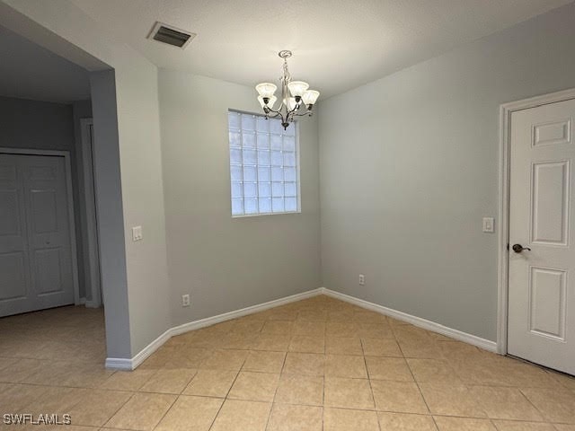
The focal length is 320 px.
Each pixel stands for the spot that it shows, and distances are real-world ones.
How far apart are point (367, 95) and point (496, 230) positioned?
6.39 ft

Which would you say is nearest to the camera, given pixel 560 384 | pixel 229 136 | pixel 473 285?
pixel 560 384

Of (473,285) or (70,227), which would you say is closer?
(473,285)

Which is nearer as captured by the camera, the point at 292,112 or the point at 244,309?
the point at 292,112

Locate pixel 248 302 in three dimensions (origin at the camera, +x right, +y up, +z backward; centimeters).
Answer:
(-46, -102, -373)

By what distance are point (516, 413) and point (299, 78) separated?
3.27 m

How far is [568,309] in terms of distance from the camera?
228cm

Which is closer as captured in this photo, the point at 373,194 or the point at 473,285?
the point at 473,285

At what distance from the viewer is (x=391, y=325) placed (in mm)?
3297

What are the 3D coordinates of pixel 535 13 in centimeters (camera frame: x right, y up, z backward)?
(178, 144, -227)

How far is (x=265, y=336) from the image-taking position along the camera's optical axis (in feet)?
10.3

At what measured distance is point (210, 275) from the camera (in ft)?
11.2

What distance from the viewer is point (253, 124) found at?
3.80 m

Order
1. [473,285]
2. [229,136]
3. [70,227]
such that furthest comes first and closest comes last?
1. [70,227]
2. [229,136]
3. [473,285]

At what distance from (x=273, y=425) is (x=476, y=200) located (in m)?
2.34

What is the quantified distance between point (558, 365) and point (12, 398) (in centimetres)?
390

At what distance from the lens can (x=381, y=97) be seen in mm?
3453

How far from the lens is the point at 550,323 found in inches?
93.5

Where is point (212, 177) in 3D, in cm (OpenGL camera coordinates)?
(-79, 40, -336)

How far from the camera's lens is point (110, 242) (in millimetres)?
2510

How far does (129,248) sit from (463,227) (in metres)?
2.85

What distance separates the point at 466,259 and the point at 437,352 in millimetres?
848

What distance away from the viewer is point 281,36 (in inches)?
96.8
